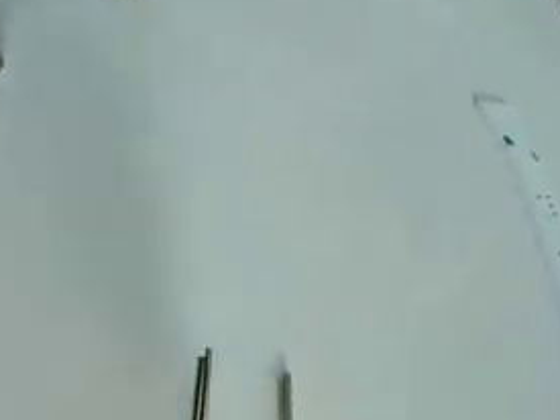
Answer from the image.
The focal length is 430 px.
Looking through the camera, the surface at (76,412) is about 0.120 meters away.
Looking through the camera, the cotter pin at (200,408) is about 0.136 meters away.
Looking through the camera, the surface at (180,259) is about 0.157 meters away.
